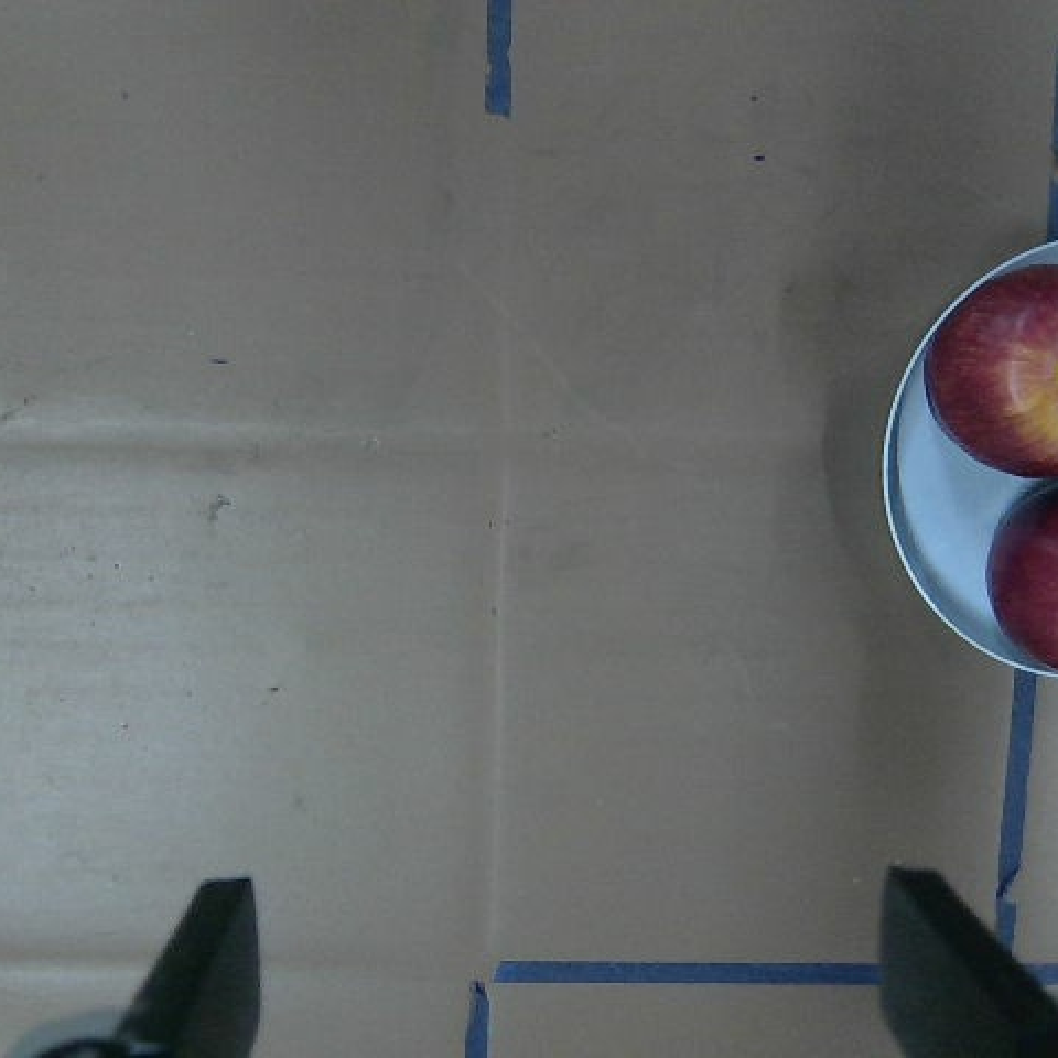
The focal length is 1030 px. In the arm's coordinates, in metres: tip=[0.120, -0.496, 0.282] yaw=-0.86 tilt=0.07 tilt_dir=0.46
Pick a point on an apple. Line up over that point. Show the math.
Apple: pixel (1043, 369)
Where the gripper would land: (506, 633)
Error right in the picture ≈ 0.188 m
Error up in the picture ≈ 0.101 m
Picture right, in the arm's axes = (cos(yaw), sin(yaw)) = (cos(-0.86), sin(-0.86)) = (0.652, -0.758)
Picture up, in the arm's axes = (-sin(yaw), cos(yaw)) = (0.758, 0.652)
Move = error right * picture right + error up * picture up = 0.188 * (0.652, -0.758) + 0.101 * (0.758, 0.652) = (0.199, -0.077) m
Target = tip + move = (0.120, -0.496) + (0.199, -0.077) = (0.319, -0.573) m
Distance to move = sqrt(0.199^2 + (-0.077)^2) = 0.213 m
Lined up before moving (within 0.02 m)? 0.213 >= 0.02, so no
